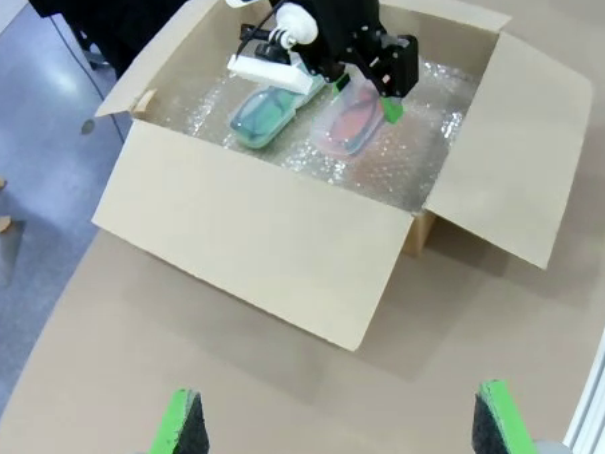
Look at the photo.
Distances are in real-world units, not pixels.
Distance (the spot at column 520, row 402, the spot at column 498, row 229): 6.8 inches.
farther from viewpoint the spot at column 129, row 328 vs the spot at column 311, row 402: The spot at column 129, row 328.
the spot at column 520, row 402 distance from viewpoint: 16.3 inches.
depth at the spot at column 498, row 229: 15.6 inches.
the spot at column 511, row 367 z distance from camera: 16.9 inches.
